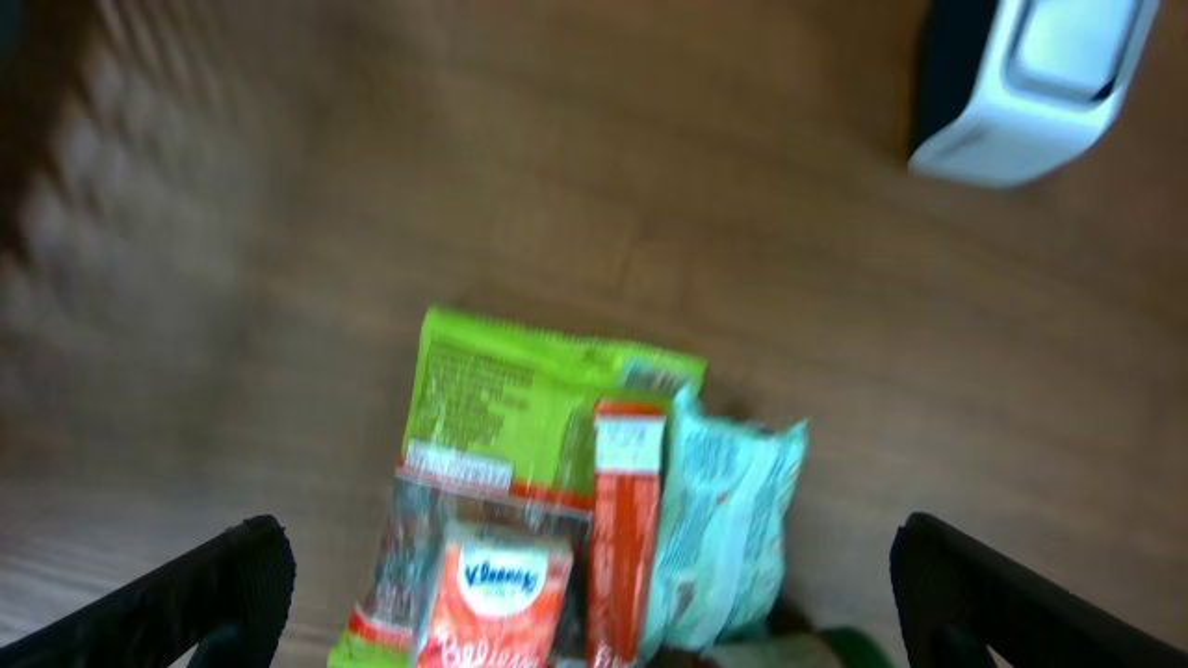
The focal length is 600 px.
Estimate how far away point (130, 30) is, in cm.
26.9
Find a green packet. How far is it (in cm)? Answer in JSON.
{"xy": [513, 381], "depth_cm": 27.8}
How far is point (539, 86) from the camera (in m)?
0.31
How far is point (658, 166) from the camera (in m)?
0.33
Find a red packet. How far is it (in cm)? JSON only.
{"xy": [628, 423], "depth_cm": 28.2}
